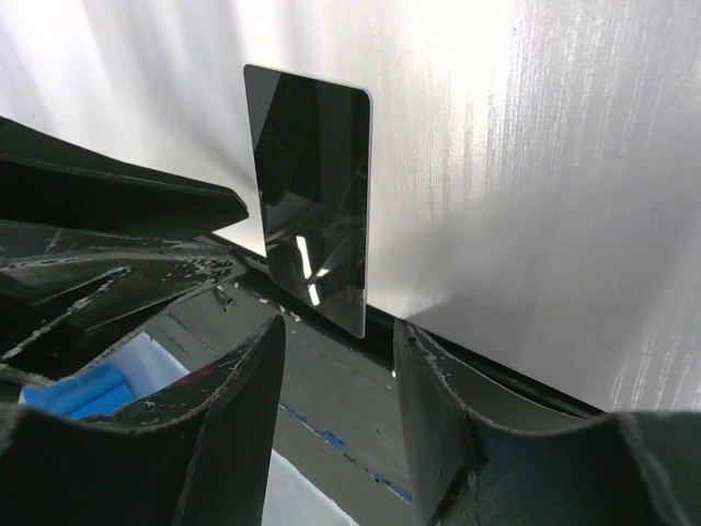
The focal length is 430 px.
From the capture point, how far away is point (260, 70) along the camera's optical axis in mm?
131

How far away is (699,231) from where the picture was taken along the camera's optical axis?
7.0cm

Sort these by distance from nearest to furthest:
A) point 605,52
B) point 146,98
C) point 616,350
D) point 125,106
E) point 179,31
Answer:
1. point 605,52
2. point 616,350
3. point 179,31
4. point 146,98
5. point 125,106

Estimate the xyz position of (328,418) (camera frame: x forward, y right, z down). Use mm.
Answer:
(195, -10, 69)

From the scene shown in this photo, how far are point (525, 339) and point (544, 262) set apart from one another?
0.02m

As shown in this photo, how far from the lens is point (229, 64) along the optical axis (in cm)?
14.0

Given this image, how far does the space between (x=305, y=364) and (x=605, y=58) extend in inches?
6.19

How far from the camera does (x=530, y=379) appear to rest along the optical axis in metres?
0.11

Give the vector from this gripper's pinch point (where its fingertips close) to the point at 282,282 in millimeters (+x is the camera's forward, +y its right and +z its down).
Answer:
(29, -25, -14)

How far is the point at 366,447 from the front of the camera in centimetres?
18.1

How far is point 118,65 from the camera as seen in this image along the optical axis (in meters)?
0.20

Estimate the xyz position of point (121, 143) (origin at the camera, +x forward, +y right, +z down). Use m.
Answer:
(0.243, -0.131, -0.071)

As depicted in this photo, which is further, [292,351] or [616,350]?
[292,351]

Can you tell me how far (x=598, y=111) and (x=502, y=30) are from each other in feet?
0.07

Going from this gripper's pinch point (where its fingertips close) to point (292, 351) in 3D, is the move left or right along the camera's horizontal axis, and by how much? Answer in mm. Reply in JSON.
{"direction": "left", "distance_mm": 22}

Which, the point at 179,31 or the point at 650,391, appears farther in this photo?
the point at 179,31

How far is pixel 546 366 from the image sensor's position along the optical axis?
10.3 cm

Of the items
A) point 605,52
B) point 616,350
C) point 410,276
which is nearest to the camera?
point 605,52

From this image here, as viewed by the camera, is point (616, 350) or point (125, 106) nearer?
point (616, 350)

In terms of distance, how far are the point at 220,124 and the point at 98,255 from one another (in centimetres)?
6.4

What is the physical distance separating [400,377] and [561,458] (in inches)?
3.49

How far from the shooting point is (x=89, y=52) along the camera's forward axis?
0.720 ft

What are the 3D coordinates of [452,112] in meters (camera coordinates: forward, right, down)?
(0.092, 0.022, -0.033)

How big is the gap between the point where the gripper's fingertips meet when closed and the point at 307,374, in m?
0.06

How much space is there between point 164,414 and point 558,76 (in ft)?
0.29

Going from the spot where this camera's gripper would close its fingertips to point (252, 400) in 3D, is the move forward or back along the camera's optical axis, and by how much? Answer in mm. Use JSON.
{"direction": "back", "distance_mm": 56}

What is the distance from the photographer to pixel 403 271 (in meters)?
0.12
